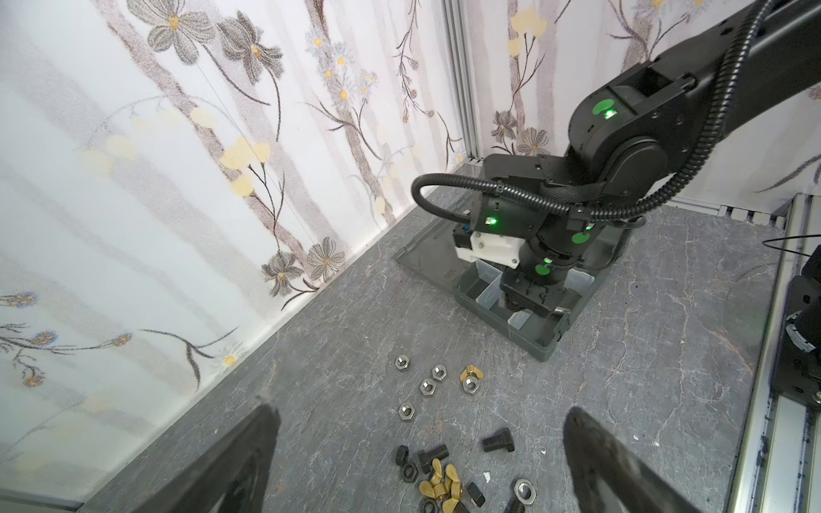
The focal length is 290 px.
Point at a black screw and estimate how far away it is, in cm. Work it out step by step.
Location: (500, 440)
Endpoints: (482, 446), (512, 438)
Span in pixels = sqrt((512 - 482)**2 + (446 - 438)**2) = 31 px
True span ~ 4.2 cm
Depth = focal length * true span / span in pixels = 290 * 4.2 / 31 = 39.3 cm
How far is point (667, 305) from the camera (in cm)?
45.3
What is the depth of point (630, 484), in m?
0.064
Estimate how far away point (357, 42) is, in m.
0.605
